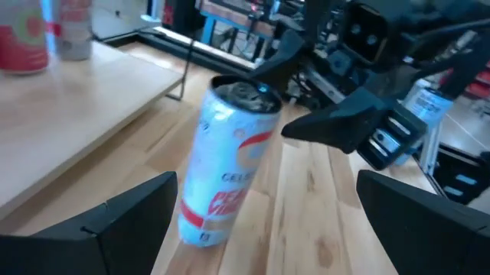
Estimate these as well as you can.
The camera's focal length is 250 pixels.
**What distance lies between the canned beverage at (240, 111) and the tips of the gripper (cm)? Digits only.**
6.1

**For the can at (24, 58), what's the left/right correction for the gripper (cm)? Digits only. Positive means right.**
-26.2

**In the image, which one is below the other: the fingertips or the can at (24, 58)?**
the fingertips

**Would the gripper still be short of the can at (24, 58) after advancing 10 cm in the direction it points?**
yes

